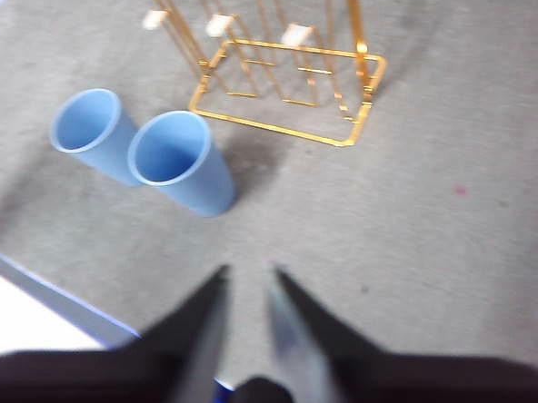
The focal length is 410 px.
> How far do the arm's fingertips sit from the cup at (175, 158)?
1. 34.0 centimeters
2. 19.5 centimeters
1
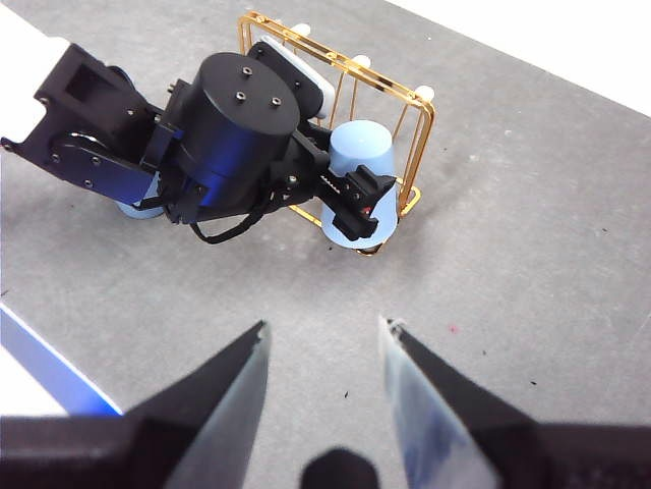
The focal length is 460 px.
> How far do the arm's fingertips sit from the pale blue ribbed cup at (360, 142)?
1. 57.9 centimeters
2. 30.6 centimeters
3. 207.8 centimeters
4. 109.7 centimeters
2
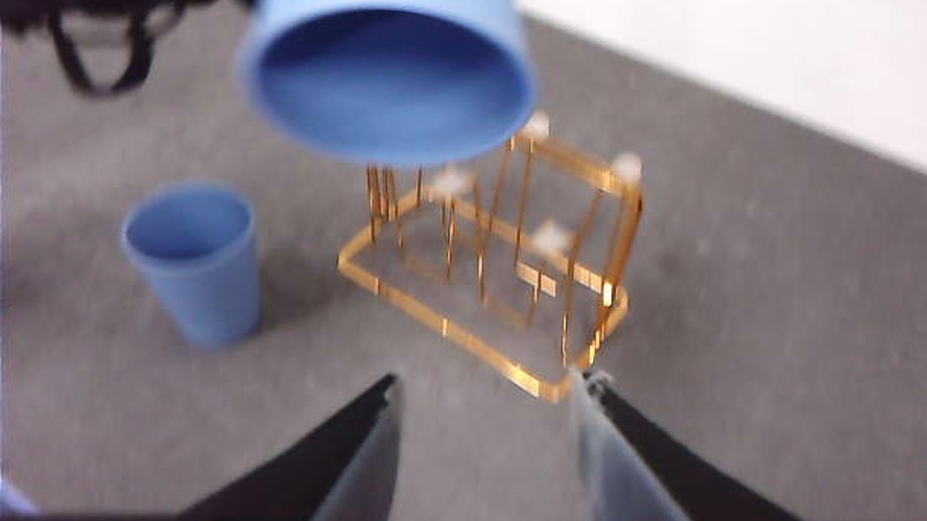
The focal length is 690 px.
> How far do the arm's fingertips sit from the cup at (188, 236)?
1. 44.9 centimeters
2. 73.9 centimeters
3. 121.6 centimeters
1
